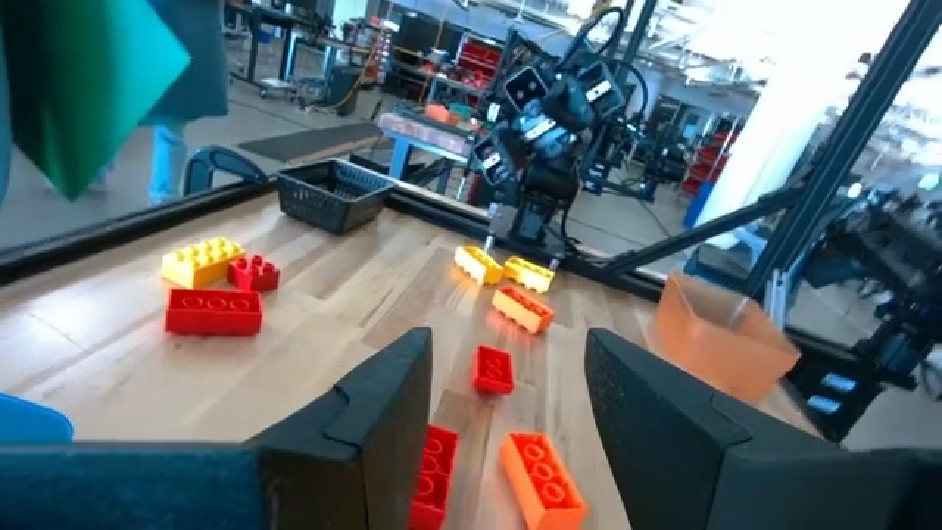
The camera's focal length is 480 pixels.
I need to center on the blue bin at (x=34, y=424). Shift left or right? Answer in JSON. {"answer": "left"}
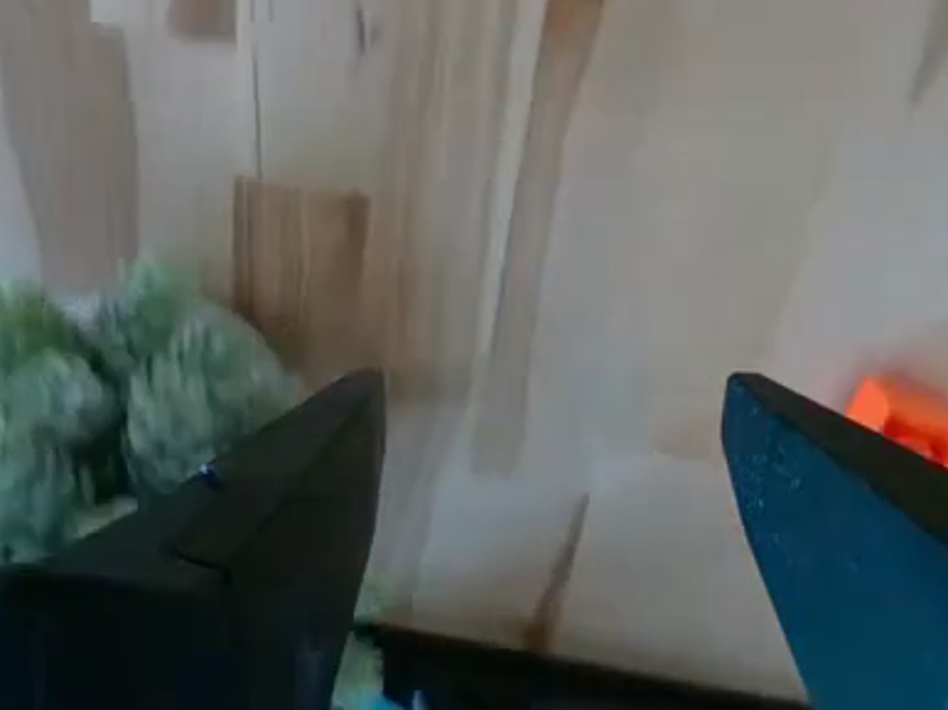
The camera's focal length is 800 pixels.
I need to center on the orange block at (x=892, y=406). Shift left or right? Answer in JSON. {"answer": "right"}
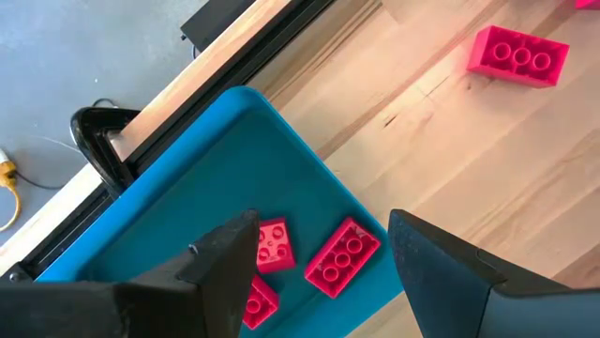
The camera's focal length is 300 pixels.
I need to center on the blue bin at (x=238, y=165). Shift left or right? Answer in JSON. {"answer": "left"}
